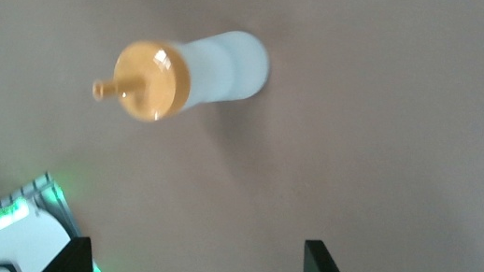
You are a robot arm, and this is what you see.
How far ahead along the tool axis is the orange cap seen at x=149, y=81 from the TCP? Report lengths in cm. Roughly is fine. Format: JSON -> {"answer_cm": 9}
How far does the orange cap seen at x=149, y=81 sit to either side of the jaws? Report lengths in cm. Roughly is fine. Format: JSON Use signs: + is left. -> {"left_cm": 4}
